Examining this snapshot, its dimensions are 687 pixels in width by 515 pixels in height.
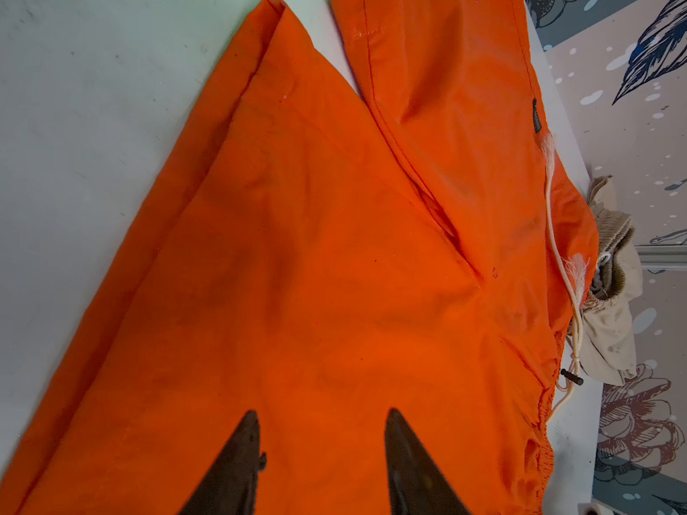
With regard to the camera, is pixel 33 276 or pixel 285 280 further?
pixel 285 280

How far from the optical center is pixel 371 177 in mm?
202

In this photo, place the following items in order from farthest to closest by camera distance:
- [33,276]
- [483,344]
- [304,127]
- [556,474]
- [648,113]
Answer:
[648,113], [556,474], [483,344], [304,127], [33,276]

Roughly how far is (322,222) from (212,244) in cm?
6.5

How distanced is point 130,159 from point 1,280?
0.194 ft

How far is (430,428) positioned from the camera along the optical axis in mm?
245

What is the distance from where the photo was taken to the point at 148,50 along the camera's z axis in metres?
0.121

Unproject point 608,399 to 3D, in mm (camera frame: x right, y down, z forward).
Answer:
(573, 289, 699)

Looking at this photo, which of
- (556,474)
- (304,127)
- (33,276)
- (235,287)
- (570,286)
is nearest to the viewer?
(33,276)

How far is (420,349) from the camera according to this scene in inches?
9.23

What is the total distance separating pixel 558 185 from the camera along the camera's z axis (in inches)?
16.92

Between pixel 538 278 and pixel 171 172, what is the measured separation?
405 millimetres

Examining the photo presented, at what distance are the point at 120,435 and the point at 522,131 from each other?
445 mm

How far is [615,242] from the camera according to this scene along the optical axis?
488 millimetres

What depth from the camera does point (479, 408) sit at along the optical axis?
0.961 feet

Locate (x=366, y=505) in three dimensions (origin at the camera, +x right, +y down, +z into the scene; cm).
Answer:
(1.5, 15.3, 20.0)

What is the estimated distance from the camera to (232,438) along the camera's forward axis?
7.8 cm

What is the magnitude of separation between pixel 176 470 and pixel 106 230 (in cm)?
10.2

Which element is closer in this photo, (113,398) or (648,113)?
(113,398)

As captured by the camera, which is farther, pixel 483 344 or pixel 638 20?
pixel 638 20

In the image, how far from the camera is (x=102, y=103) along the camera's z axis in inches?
4.36

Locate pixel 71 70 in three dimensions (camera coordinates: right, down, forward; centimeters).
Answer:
(-10.4, -6.7, 10.5)

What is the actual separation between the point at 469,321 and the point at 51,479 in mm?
282
